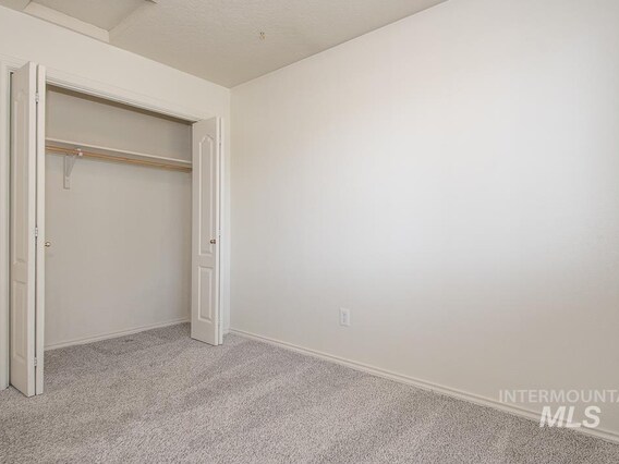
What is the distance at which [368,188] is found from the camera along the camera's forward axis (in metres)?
2.88

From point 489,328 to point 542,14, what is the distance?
1854 millimetres

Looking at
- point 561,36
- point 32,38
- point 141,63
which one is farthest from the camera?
point 141,63

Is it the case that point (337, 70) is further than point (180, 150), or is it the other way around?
point (180, 150)

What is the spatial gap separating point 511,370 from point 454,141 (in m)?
1.46

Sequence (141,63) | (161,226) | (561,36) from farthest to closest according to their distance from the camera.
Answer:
(161,226)
(141,63)
(561,36)

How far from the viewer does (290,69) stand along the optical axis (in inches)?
135

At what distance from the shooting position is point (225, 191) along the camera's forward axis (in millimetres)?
3941

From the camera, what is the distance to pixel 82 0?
2559mm

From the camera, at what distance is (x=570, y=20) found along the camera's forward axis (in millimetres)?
2083

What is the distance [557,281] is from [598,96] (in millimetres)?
1002

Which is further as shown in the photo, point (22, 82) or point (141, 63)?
point (141, 63)

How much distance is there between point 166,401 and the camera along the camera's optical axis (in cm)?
233

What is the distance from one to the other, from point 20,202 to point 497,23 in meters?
3.24

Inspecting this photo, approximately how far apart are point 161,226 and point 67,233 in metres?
0.95

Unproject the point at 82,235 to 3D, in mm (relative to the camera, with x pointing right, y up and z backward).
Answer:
(-2169, -36, -3523)

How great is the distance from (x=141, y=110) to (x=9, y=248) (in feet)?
6.55

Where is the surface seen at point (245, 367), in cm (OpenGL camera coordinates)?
(-50, -106, -293)

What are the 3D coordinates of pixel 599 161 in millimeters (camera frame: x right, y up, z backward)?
(1516, 368, -1996)

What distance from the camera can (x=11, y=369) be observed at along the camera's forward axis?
2.51 m

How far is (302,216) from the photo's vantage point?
3327 mm

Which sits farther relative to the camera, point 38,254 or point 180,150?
point 180,150

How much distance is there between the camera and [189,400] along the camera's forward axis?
2.35 metres
